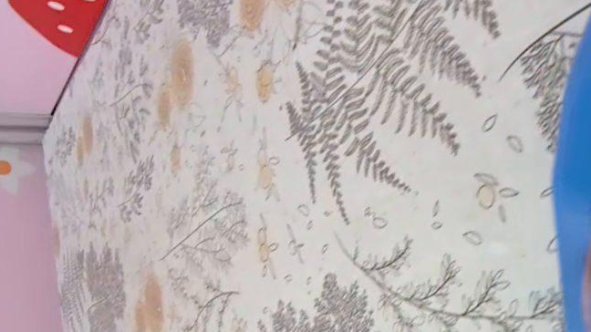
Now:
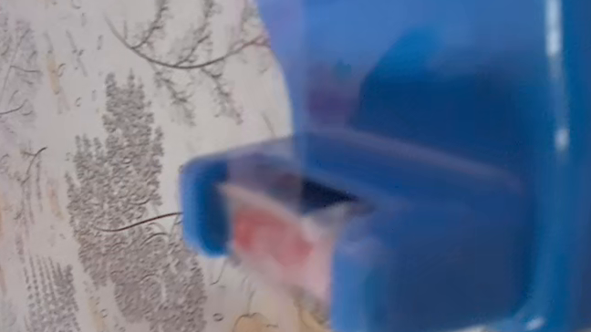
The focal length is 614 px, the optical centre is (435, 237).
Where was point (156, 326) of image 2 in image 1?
out of view
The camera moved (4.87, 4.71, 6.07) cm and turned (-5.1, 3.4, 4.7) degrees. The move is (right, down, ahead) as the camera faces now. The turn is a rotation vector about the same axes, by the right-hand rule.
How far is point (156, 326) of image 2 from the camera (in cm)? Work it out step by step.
Match in image 1: out of view, so can't triangulate
Depth ≈ 21.8 cm
